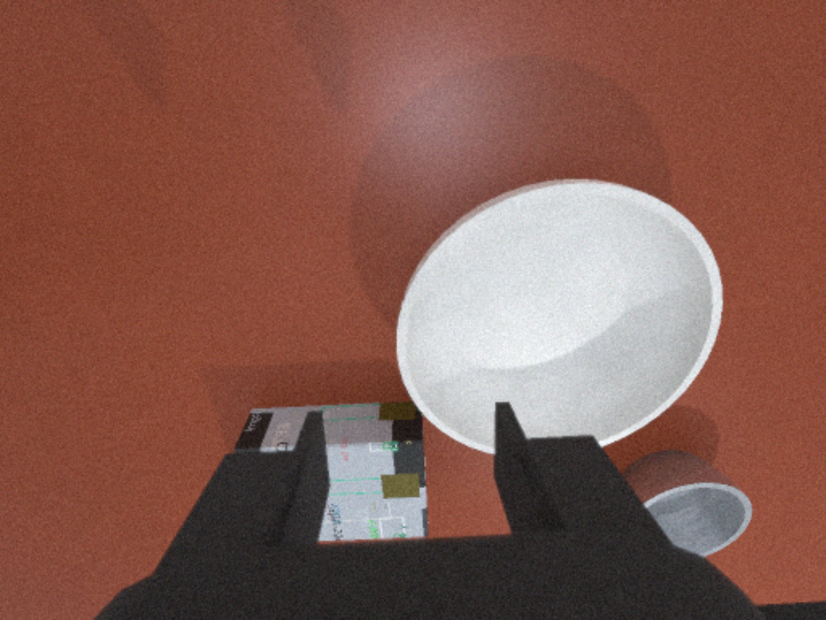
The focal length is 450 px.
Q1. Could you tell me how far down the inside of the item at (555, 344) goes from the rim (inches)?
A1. 1

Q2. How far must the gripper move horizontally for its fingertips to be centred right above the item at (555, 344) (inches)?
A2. 2

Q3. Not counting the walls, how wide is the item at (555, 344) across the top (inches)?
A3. 4

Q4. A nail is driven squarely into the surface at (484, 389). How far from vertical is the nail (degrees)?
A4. 37

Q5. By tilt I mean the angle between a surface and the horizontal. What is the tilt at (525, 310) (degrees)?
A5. 0

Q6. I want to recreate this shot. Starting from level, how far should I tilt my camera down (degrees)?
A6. 61

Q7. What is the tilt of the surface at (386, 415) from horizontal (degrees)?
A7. 90

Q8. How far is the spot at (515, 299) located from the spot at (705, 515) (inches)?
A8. 6

